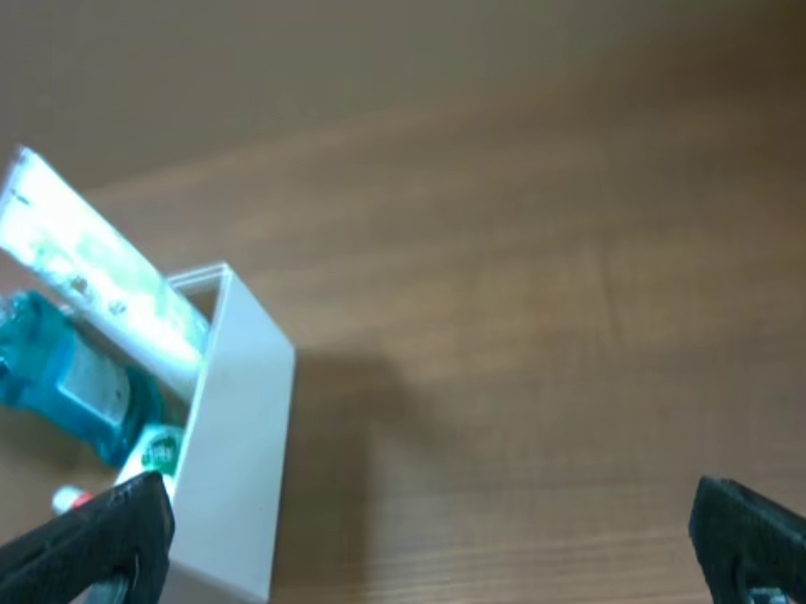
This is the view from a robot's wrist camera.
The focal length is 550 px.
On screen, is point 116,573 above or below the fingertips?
In the photo, point 116,573 is below the fingertips.
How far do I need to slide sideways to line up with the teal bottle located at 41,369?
24.2 cm to the left, roughly.
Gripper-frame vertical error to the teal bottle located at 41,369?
It's 10.0 cm down in the gripper's frame.
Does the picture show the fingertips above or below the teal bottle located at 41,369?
In the picture, the fingertips are below the teal bottle located at 41,369.
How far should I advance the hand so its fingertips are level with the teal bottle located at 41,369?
20.2 cm forward.
